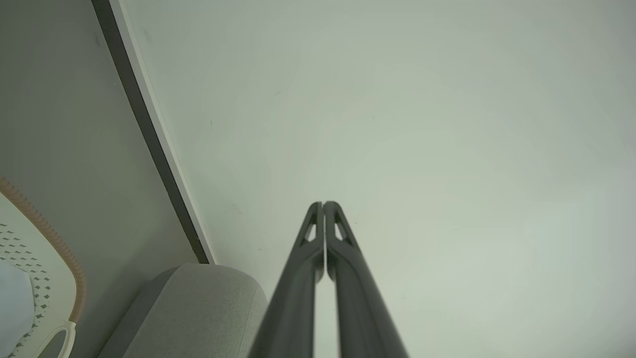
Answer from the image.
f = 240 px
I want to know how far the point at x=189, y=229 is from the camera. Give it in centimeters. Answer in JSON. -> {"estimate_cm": 85.6}
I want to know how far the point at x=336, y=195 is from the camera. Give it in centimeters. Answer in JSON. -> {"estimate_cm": 74.4}
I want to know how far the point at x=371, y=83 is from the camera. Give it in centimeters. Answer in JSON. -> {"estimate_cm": 56.0}
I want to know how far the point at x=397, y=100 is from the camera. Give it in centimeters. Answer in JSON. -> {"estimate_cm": 58.1}
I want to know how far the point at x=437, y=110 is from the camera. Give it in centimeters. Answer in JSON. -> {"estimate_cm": 58.9}
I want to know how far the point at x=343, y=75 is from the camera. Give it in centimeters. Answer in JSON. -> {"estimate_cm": 55.2}
